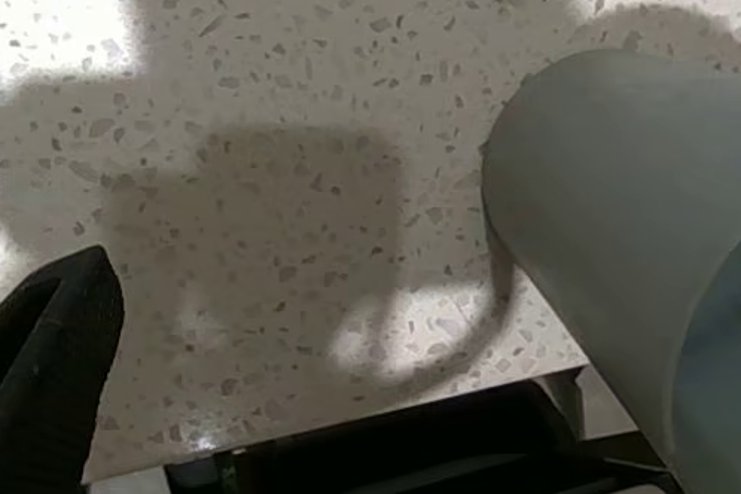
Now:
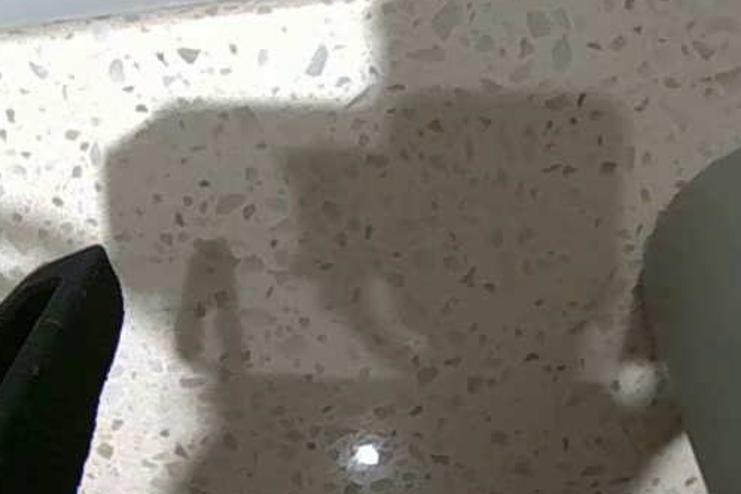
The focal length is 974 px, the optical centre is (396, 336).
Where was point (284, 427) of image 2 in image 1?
[164, 333]
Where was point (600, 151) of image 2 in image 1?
[419, 65]
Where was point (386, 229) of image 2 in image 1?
[242, 144]
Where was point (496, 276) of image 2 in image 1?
[340, 180]
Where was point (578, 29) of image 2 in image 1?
out of view
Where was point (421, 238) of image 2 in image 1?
[274, 150]
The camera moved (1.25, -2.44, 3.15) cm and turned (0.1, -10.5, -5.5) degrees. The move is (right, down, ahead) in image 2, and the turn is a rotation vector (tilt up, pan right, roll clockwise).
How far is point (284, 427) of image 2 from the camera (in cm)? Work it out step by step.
Match in image 1: (164, 333)
Lens distortion: small
With the camera's turn undone = (164, 333) rotated by (-0.1, 10.5, 5.5) degrees = (348, 322)
Parallax in y = 322 − 427 = -105 px
Pixels from centre = 322 − 336 = -14 px
Depth = (focal length × move down − pixels from centre × move ahead) / parallax = (974 × (-2.44) − (-14) × 3.15) / (-105) = (-2376.56 − (-44.1)) / (-105) = -2332.46 / (-105) = 22.2 cm
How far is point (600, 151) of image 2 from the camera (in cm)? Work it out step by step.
Match in image 1: (419, 65)
Lens distortion: small
With the camera's turn undone = (419, 65) rotated by (-0.1, 10.5, 5.5) degrees = (627, 73)
Parallax in y = 73 − 151 = -78 px
Pixels from centre = 73 − 336 = -263 px
Depth = (focal length × move down − pixels from centre × move ahead) / parallax = (974 × (-2.44) − (-263) × 3.15) / (-78) = (-2376.56 − (-828.45)) / (-78) = -1548.11 / (-78) = 19.8 cm
